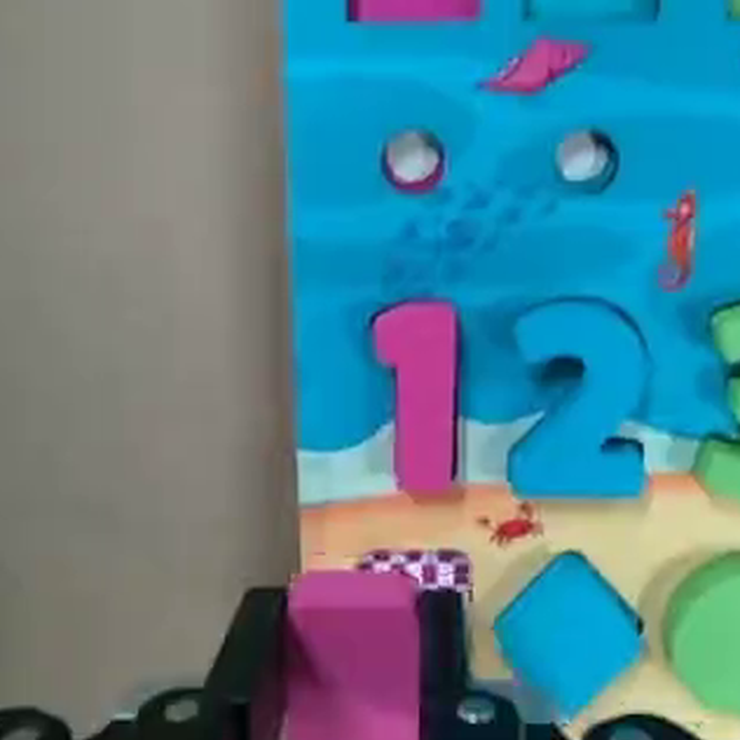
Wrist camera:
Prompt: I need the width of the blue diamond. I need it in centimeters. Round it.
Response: 3 centimeters

